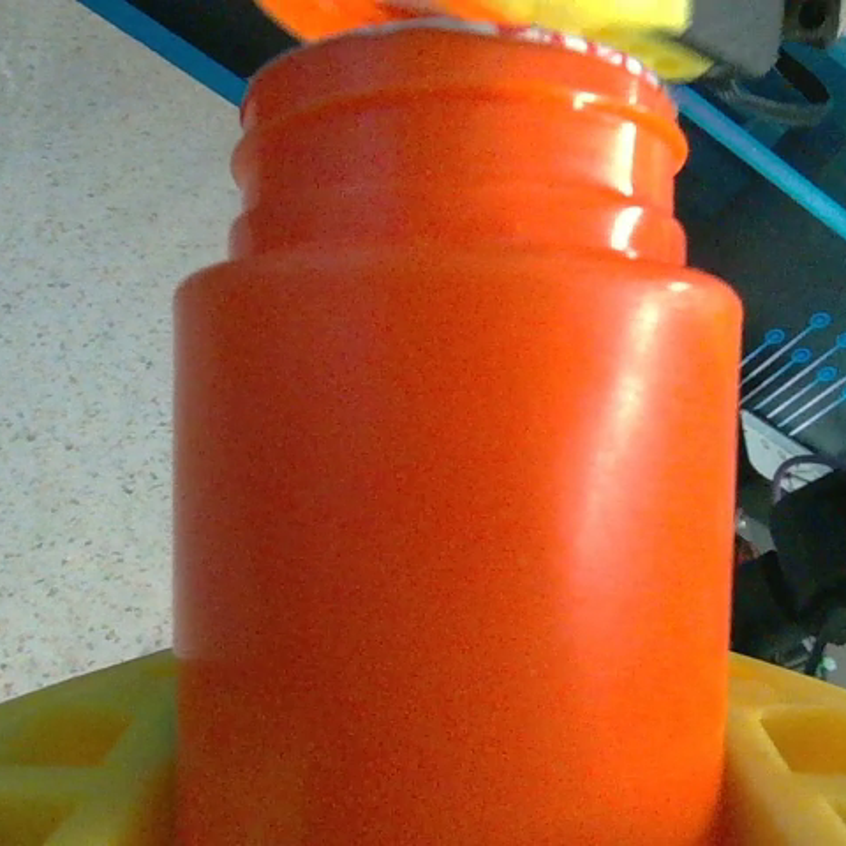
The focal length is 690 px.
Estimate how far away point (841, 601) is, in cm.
41.3
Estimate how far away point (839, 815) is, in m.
0.05
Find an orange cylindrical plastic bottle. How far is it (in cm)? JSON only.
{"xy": [457, 362], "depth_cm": 4.4}
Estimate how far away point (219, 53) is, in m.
0.65
